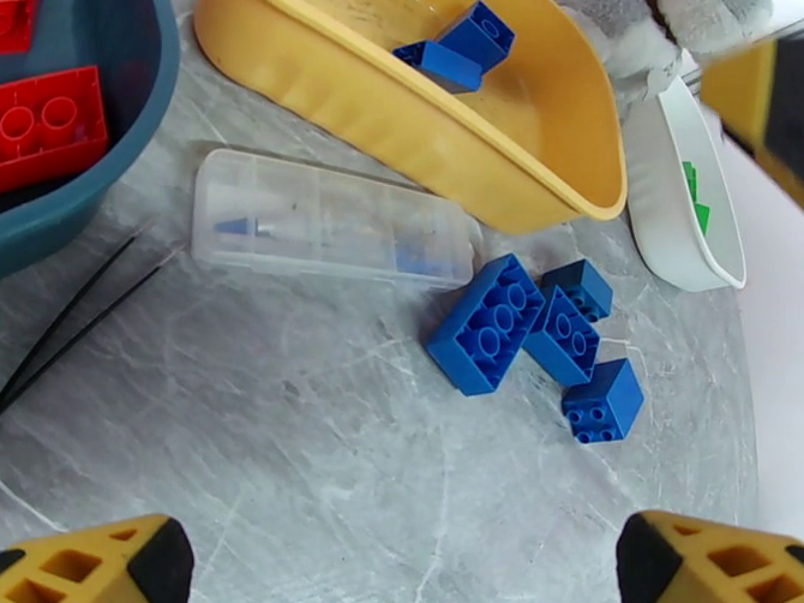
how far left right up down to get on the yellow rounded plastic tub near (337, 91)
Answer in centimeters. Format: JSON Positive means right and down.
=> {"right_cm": -2.9, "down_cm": -7.2}
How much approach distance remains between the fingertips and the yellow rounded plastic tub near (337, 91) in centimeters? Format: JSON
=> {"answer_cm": 14.3}
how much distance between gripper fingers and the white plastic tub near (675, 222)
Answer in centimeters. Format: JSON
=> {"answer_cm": 34.4}
